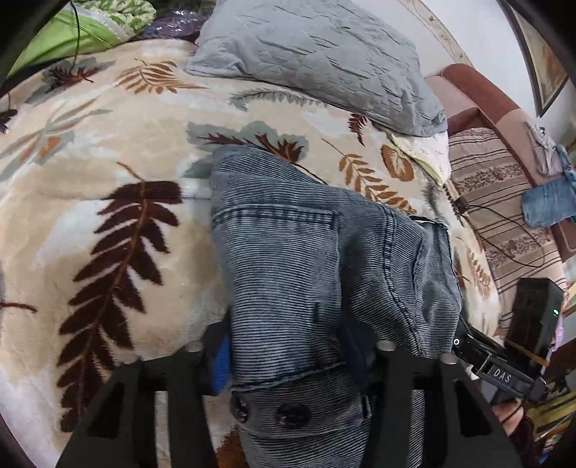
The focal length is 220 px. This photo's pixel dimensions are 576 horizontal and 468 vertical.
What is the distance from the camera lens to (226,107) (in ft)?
0.785

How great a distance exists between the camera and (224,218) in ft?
0.379

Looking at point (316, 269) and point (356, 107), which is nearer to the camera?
point (316, 269)

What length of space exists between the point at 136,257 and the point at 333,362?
12.4 centimetres

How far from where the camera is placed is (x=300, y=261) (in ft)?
0.356

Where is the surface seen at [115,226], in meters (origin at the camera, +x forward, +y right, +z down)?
(0.112, -0.112, -0.014)

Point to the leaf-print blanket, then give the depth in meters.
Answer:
(107, 179), 0.121 meters

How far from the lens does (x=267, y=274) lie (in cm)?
10.2

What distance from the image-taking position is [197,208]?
0.149 meters

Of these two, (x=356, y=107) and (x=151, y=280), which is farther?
(x=356, y=107)

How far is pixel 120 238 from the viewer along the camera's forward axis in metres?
0.111

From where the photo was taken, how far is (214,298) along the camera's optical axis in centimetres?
12.6

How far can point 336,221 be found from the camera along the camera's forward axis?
12.7cm

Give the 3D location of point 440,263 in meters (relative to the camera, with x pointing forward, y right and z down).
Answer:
(0.174, 0.147, 0.015)

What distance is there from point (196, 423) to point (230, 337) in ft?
0.158

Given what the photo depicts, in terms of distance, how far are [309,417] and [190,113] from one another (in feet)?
0.945

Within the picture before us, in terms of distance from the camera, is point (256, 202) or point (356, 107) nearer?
point (256, 202)

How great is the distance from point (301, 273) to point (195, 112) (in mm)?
230

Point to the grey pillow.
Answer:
(317, 58)
